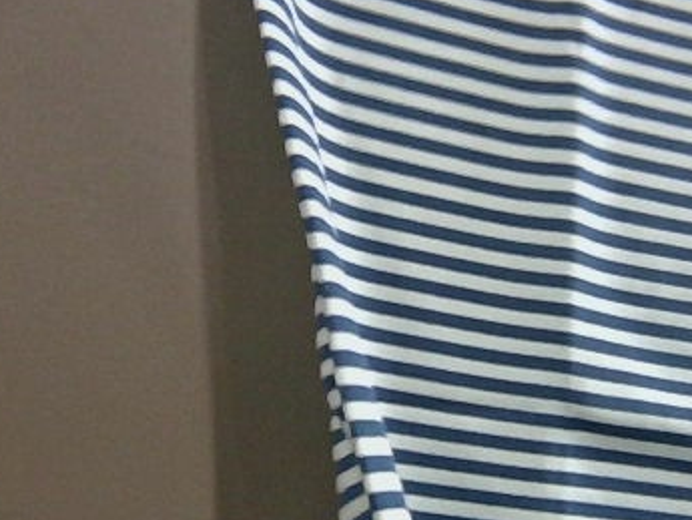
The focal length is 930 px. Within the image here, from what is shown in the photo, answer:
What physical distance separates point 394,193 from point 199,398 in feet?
0.21

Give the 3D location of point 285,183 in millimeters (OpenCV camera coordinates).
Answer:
(-13, -17, 209)

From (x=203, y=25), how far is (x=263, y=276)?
0.188 ft

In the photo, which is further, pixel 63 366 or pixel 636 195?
pixel 636 195

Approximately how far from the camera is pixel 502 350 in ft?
0.69

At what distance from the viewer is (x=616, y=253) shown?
223mm

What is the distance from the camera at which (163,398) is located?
19.7 cm

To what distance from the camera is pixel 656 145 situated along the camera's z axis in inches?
9.13

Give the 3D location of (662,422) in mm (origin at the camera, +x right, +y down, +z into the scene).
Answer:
(74, 38, 213)

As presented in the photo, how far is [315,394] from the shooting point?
7.95 inches

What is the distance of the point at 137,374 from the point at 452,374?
0.225ft

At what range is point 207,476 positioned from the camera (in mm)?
195

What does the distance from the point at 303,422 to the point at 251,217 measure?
46 millimetres

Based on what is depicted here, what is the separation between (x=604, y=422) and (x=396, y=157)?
0.255 ft

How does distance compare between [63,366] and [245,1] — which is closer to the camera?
[63,366]

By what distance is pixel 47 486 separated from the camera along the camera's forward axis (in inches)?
7.51

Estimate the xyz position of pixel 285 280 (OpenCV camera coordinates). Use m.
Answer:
(-0.013, 0.004, 0.205)

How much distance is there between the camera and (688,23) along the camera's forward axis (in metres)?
0.24

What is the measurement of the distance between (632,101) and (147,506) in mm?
150

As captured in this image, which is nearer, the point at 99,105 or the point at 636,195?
the point at 99,105

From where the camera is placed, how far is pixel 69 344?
0.20 meters
